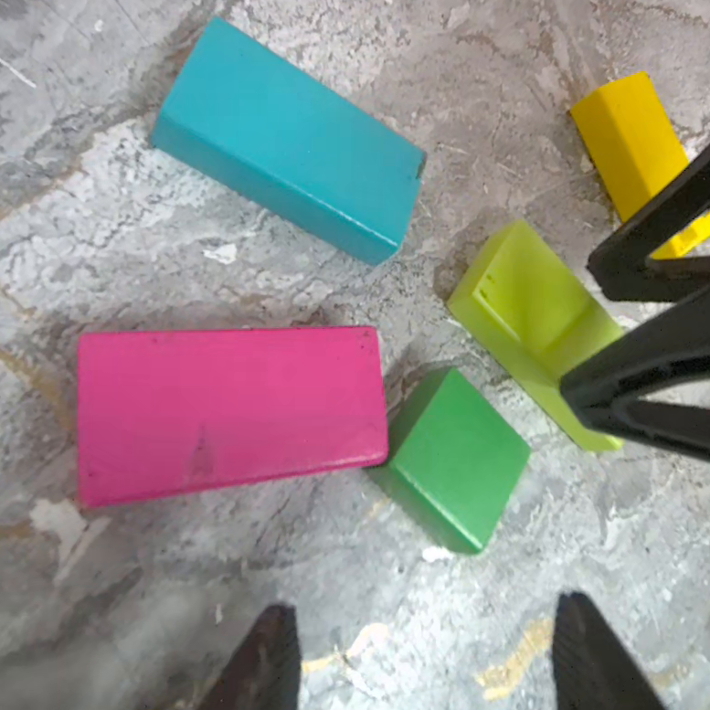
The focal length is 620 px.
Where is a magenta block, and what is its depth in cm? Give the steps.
Pixel: (202, 407)
Edge pixels: (78, 420), (384, 409)
Apparent span = sqrt((384 - 78)^2 + (420 - 409)^2) = 306 px
Actual span: about 5.7 cm
Depth = focal length * actual span / apparent span = 620 * 5.7 / 306 = 11.5 cm
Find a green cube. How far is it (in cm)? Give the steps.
Pixel: (458, 453)
Edge pixels: (399, 410), (504, 509)
Apparent span = sqrt((504 - 399)^2 + (509 - 410)^2) = 144 px
Actual span: about 3.3 cm
Depth = focal length * actual span / apparent span = 620 * 3.3 / 144 = 14.2 cm
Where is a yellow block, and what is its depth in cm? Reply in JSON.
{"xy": [622, 126], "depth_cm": 20.3}
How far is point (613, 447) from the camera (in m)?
0.177
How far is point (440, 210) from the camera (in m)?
0.175
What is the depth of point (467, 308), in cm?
15.9
